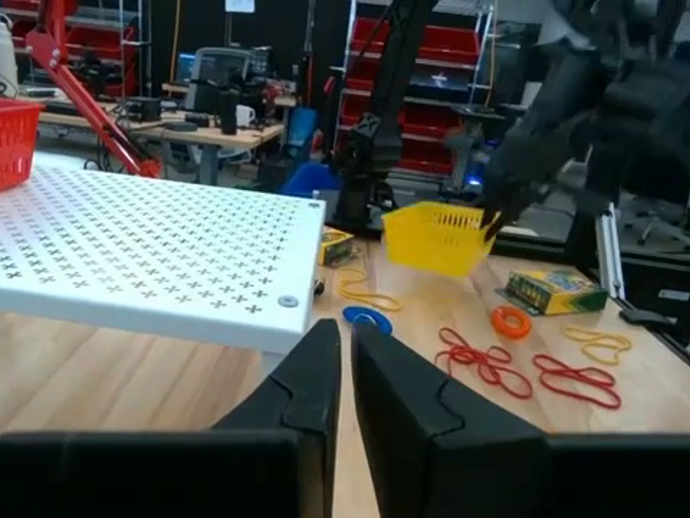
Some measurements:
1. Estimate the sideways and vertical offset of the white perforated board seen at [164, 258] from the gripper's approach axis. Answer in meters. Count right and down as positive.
-0.088, 0.030
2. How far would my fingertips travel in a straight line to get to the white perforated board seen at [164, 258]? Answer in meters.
0.173
